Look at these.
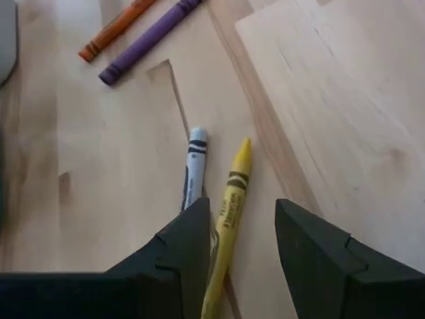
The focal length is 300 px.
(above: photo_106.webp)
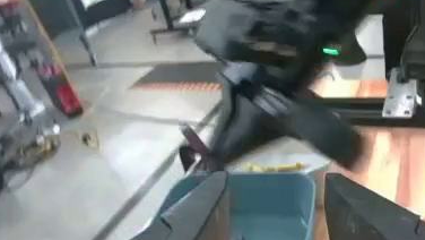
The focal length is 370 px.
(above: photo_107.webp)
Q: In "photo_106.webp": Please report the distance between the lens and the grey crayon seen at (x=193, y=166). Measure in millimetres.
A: 140
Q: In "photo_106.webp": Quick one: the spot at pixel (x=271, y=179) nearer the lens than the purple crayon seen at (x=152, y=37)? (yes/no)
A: Yes
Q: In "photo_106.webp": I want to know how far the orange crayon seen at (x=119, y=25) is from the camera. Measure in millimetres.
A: 206
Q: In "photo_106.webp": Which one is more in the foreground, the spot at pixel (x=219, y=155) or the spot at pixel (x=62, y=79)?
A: spot at pixel (x=219, y=155)
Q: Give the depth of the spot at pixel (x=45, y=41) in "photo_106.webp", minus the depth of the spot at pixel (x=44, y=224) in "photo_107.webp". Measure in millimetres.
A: -1868
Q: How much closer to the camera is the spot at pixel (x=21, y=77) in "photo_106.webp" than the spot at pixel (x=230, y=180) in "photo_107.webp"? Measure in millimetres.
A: 279
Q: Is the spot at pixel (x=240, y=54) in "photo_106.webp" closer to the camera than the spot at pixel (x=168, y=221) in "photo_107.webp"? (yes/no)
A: No
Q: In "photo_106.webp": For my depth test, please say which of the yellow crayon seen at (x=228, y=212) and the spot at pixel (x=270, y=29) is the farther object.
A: spot at pixel (x=270, y=29)
